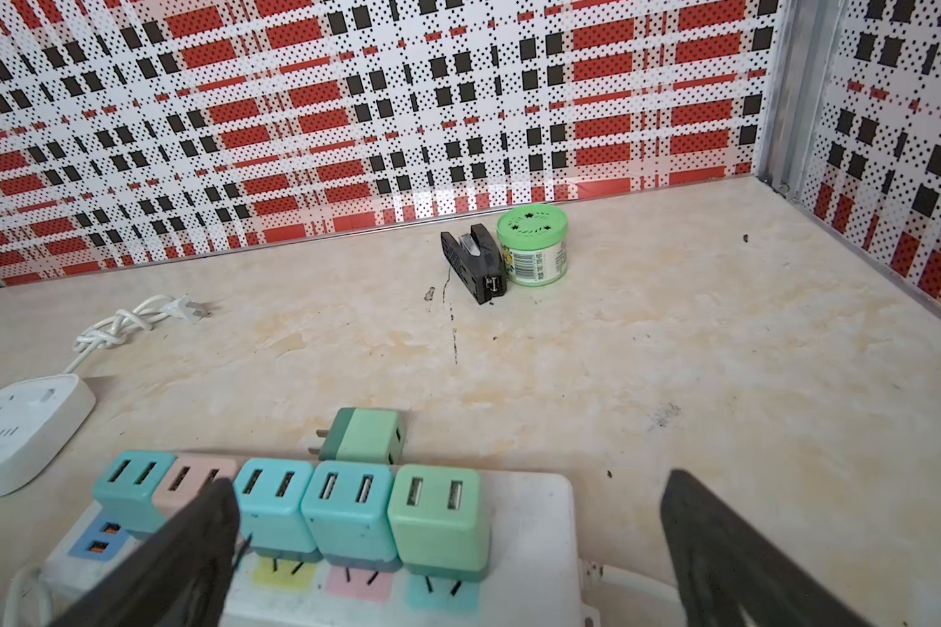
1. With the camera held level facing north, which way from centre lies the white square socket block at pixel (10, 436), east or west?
West
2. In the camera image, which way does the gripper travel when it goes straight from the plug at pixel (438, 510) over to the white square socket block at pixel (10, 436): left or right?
Left
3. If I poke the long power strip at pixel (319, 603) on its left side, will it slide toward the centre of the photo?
Yes
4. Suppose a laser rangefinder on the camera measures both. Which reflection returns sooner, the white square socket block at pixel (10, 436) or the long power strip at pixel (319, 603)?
The long power strip
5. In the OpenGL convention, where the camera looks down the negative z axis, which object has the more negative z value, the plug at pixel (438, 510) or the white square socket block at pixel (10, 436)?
The white square socket block
